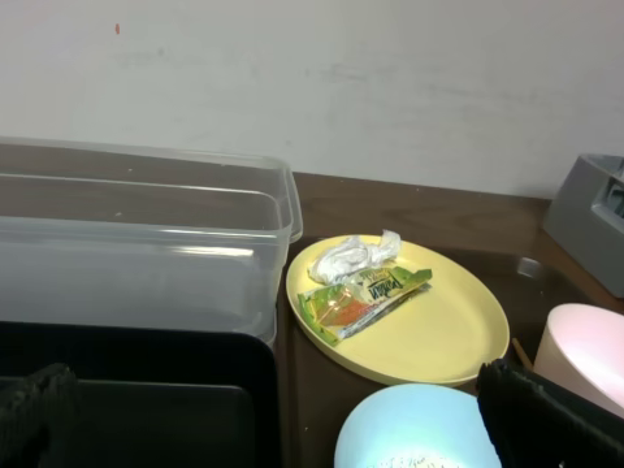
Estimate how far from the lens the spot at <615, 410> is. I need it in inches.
Looking through the camera, the spot at <615, 410> is about 10 in away.
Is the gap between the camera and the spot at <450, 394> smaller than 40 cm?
Yes
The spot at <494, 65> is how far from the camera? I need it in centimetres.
The range from the camera to the spot at <494, 65> is 57 cm.
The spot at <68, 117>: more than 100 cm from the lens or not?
No
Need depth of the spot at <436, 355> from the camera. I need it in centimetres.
The distance between the lens and the spot at <436, 355> is 34 cm.
